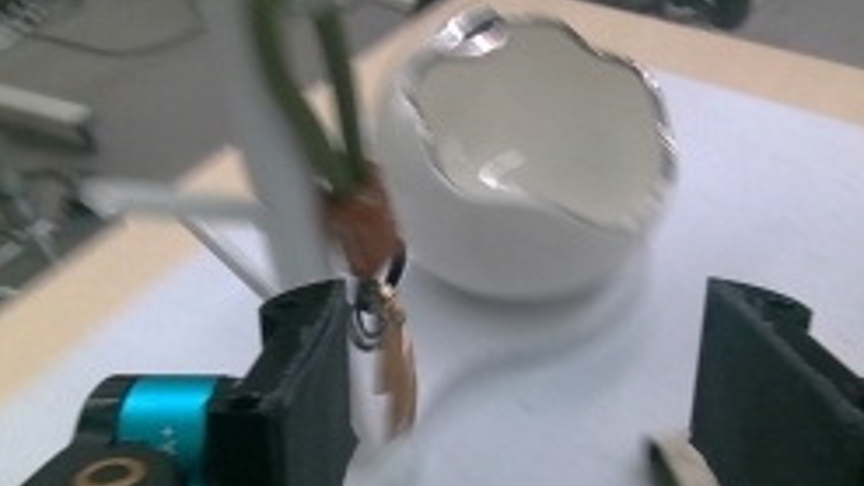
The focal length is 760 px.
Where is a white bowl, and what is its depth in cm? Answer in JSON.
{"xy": [522, 127], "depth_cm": 35.4}
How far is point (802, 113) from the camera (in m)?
0.506
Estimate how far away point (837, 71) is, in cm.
57.3
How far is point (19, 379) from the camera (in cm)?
34.3
